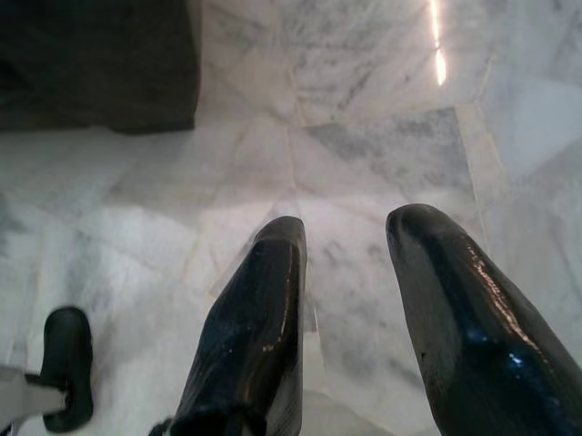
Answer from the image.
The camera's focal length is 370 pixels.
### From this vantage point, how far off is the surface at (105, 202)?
65.3 cm.

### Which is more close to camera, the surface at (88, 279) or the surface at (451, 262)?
The surface at (451, 262).

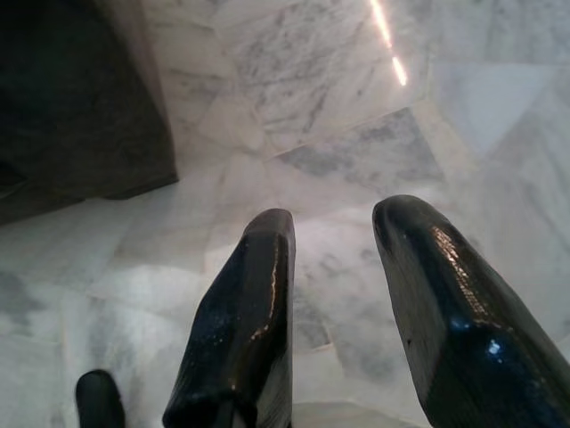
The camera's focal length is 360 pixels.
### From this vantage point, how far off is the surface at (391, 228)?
8.5 cm.

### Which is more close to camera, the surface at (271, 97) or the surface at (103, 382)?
The surface at (103, 382).

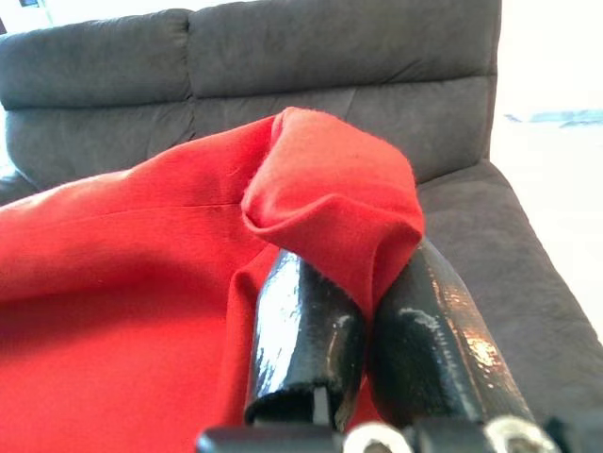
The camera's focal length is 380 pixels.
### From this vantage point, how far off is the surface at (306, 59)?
84.3 cm.

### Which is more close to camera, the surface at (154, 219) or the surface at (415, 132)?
The surface at (154, 219).

